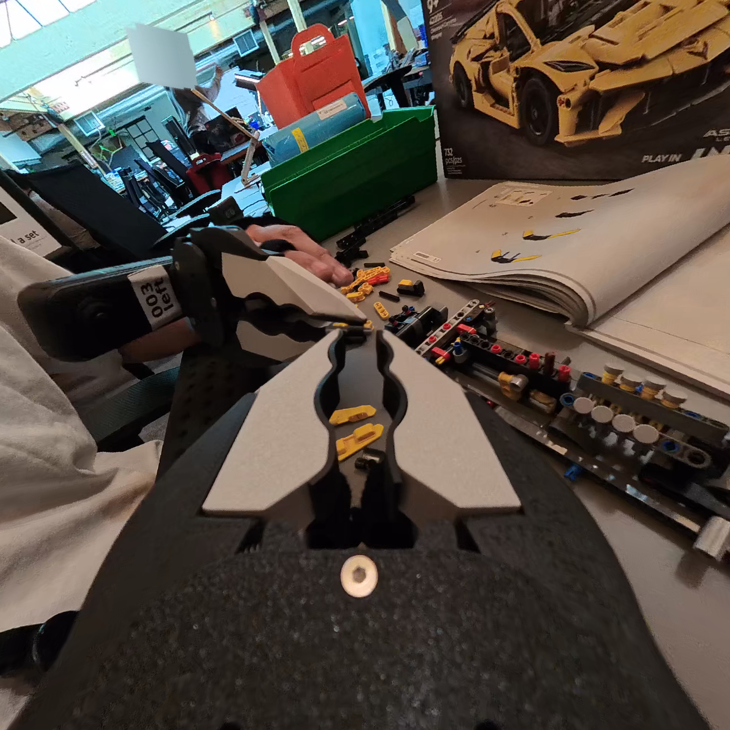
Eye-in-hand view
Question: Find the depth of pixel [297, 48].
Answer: 105.6 cm

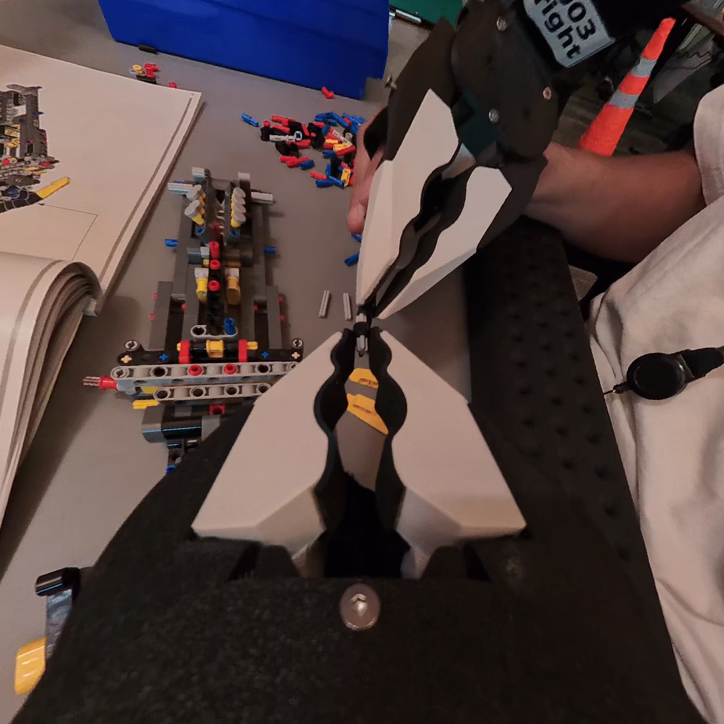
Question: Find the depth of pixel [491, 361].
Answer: 22.6 cm

